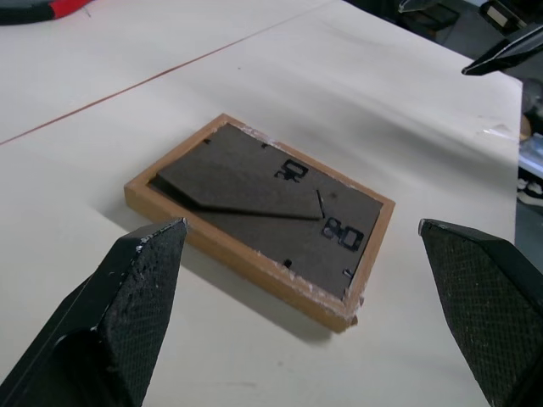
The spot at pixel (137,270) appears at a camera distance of 67 millimetres.
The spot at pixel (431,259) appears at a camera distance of 96 millimetres.
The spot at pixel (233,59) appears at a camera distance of 402 millimetres.
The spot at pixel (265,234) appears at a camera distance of 212 millimetres.
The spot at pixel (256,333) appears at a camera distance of 191 millimetres.
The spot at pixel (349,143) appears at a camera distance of 343 millimetres.
